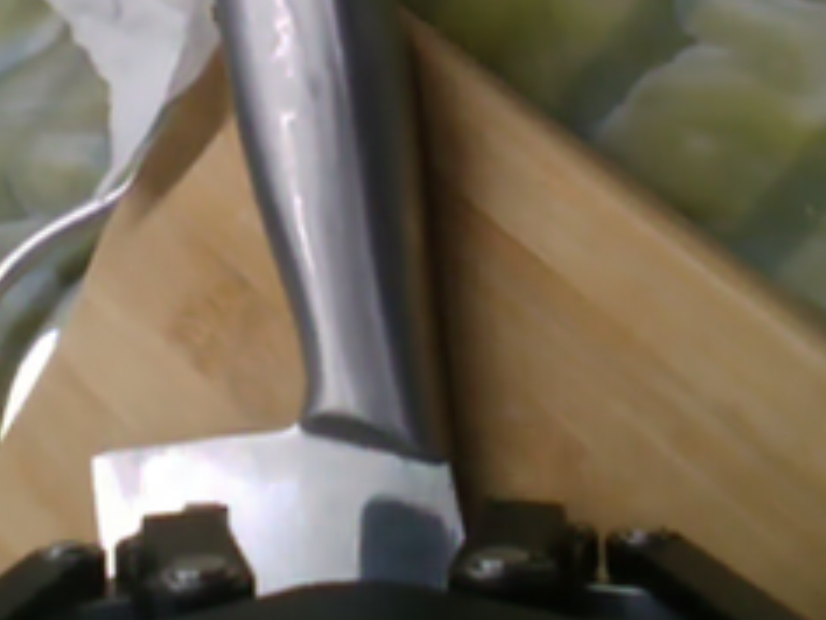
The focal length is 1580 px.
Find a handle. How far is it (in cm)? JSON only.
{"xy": [309, 12], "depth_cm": 25.5}
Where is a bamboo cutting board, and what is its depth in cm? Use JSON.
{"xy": [666, 404], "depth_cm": 25.4}
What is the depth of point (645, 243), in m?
0.258
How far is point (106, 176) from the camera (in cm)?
32.2
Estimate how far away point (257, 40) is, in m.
0.258
